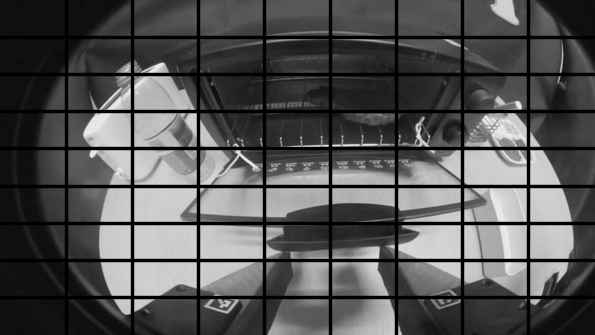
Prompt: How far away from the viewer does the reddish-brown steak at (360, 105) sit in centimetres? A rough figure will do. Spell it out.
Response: Twenty-two centimetres.

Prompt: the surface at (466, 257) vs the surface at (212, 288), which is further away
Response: The surface at (466, 257).

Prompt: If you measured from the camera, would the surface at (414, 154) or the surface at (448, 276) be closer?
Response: The surface at (448, 276).

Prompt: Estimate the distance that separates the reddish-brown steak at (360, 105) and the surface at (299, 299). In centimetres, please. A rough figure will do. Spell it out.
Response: Twenty-seven centimetres.

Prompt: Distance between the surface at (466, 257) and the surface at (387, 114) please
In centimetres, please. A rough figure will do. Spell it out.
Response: Twenty-four centimetres.

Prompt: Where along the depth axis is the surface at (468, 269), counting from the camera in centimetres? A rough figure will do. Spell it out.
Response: Fourteen centimetres.

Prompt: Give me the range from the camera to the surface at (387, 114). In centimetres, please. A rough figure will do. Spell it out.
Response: Twenty-one centimetres.

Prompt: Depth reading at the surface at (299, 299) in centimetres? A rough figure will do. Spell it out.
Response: Seventeen centimetres.

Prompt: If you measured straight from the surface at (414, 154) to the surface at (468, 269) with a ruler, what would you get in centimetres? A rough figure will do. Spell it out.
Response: Twenty centimetres.

